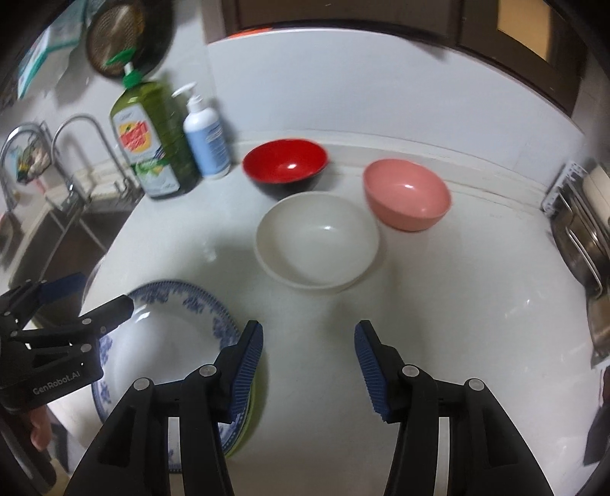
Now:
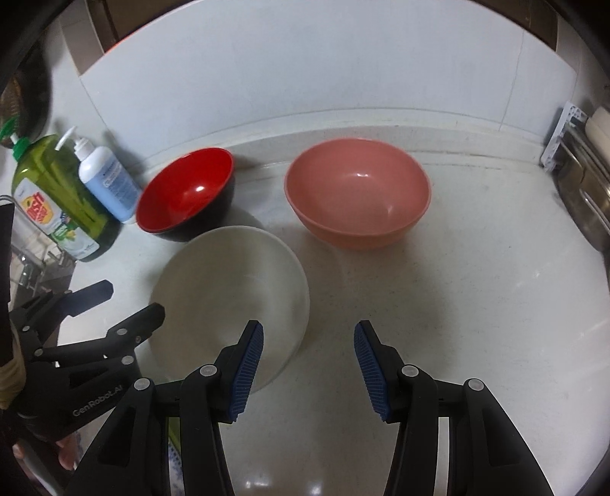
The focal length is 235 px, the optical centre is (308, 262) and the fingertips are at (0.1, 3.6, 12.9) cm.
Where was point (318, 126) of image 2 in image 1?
[383, 147]
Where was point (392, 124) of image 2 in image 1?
[433, 157]
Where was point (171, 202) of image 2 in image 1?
[268, 168]
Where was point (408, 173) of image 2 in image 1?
[440, 190]
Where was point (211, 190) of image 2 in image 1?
[303, 169]
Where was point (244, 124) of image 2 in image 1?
[331, 131]
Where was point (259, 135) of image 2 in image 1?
[340, 142]
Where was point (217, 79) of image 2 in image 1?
[323, 93]
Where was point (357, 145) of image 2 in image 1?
[408, 166]
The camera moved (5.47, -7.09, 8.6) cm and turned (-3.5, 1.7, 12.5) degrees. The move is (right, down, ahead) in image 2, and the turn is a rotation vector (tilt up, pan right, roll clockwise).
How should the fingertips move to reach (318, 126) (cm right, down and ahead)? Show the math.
In image 1: (383, 147)
Lens distortion: too large to triangulate
Depth by eye ≈ 24.3 cm
Right of the camera ≈ 1.2 cm
Down from the camera ≈ -16.0 cm
From the fingertips = (right, down, depth) - fingertips = (1.2, -16.0, 24.3) - (0.1, 3.6, 12.9) = (1.1, -19.6, 11.4) cm
If I closed now, would that point be between the fingertips? no
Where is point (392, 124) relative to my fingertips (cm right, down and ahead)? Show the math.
In image 1: (433, 157)
Lens distortion: too large to triangulate
Depth by eye ≈ 23.7 cm
Right of the camera ≈ 10.2 cm
Down from the camera ≈ -16.7 cm
From the fingertips = (right, down, depth) - fingertips = (10.2, -16.7, 23.7) - (0.1, 3.6, 12.9) = (10.1, -20.3, 10.8) cm
If I closed now, would that point be between the fingertips? no
